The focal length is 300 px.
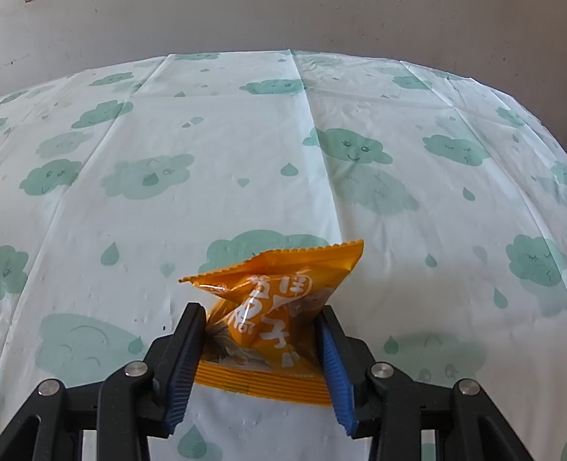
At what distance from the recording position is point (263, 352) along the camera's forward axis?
95 mm

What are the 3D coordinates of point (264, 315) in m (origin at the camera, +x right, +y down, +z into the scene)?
(-0.006, 0.027, 0.095)

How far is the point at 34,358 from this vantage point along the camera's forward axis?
0.330 ft

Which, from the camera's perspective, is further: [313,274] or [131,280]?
[131,280]

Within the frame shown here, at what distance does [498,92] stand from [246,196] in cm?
47.7

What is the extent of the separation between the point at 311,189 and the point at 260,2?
3.068ft

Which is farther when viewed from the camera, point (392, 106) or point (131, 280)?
point (392, 106)

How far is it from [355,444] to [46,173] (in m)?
0.273

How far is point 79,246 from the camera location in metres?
0.146

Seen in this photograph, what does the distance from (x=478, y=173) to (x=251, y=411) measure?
234mm

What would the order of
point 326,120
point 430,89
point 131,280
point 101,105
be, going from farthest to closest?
point 430,89 → point 101,105 → point 326,120 → point 131,280

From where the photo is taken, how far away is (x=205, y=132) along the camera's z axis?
0.223 metres

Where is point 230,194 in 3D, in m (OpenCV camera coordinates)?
(-0.031, -0.022, 0.177)

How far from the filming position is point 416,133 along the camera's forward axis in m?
0.240

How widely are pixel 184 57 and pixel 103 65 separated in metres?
0.852

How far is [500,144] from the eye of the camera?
0.250 metres

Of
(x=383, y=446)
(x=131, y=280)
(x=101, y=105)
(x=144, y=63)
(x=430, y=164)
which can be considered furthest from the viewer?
(x=144, y=63)

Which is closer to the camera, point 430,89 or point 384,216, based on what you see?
point 384,216

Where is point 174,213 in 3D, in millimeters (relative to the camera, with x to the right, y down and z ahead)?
(-62, -10, 165)

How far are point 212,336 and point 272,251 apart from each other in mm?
37

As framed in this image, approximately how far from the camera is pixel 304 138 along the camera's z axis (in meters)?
0.220

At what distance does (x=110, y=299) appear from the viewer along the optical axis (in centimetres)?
12.8

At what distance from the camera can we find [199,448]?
9.0cm
